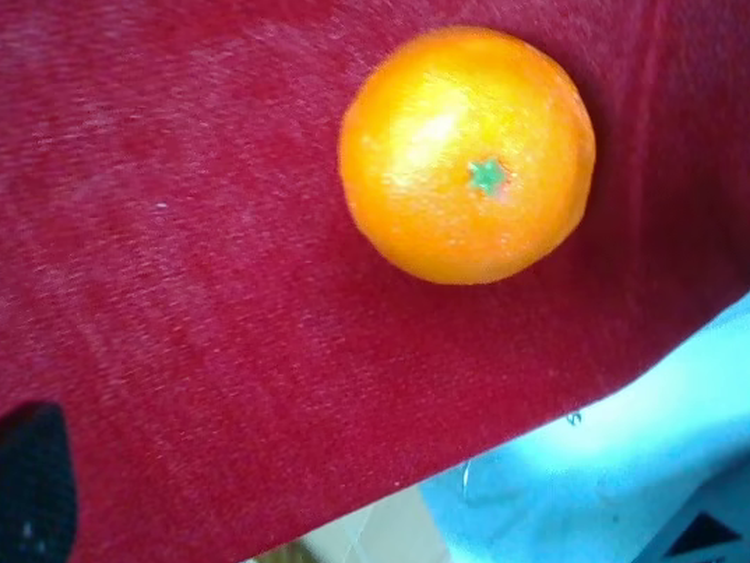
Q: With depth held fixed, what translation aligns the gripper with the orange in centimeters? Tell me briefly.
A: You'd go 1.6 cm right and 1.6 cm up.
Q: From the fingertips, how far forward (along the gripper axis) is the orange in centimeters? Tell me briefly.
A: 11.0 cm from the fingertips.
